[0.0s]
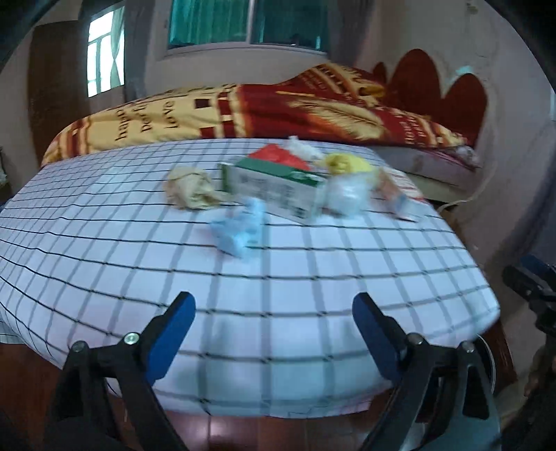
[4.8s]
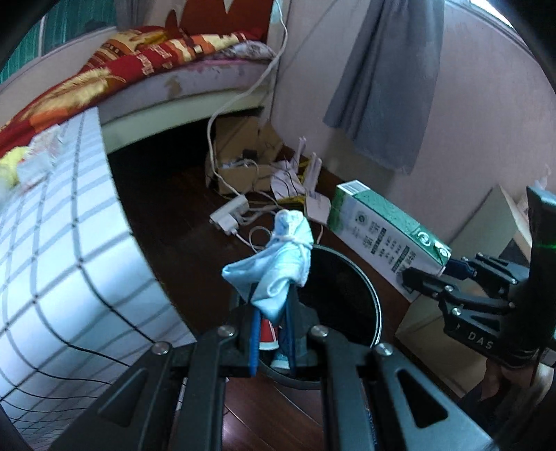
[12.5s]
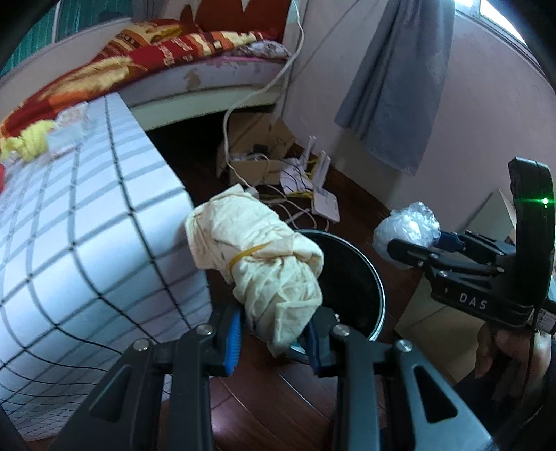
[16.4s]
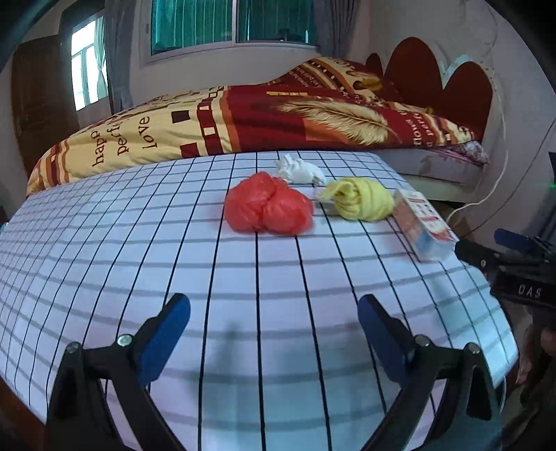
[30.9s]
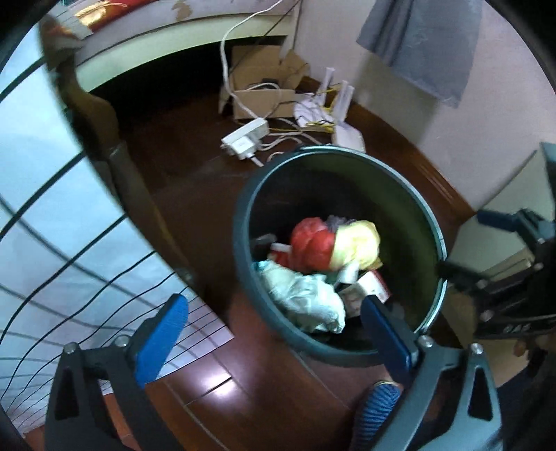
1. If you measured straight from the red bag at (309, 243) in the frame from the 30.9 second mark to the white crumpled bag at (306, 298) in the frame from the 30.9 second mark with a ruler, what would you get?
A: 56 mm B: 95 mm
B
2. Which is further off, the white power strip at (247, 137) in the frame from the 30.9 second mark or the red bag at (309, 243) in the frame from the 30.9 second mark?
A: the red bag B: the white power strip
B
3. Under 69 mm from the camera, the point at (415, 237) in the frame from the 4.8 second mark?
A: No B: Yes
A
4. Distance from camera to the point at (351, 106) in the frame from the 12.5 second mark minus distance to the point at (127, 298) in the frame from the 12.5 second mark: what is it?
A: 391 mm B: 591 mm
A
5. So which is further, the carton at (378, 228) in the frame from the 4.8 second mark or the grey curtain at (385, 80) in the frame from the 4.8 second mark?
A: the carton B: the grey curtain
B
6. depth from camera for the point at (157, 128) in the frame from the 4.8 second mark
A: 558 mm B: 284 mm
A
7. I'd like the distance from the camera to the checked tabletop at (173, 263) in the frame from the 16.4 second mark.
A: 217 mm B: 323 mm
A
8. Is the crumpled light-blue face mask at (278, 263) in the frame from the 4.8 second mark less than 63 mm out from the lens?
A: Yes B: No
B
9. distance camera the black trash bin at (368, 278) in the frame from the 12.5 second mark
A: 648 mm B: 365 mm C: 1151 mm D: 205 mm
B
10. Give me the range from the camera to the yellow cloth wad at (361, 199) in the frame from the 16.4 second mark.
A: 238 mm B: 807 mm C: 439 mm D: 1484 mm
A
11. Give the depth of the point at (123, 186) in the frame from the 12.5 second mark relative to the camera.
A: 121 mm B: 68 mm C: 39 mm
A
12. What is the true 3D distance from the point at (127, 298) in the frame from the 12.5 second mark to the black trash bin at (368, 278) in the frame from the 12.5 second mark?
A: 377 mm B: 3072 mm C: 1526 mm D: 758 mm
A
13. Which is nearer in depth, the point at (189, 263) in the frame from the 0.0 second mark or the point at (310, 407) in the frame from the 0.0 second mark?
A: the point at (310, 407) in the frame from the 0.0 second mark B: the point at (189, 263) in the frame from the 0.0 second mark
A
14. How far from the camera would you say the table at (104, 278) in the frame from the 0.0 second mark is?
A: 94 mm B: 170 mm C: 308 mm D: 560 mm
B
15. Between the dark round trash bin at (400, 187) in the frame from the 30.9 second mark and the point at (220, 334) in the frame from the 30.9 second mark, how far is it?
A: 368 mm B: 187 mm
A
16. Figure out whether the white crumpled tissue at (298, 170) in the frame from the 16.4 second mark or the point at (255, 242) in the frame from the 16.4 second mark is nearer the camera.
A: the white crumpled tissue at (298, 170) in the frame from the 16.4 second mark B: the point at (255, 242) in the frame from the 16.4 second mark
B
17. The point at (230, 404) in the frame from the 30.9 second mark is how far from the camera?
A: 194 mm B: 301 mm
B
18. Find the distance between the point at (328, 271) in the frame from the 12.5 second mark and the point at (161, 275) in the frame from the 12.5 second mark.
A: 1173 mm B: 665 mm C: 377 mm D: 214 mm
C
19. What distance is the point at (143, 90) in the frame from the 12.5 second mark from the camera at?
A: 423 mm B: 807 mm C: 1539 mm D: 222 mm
A
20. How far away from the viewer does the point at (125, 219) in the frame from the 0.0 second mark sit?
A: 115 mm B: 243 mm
B
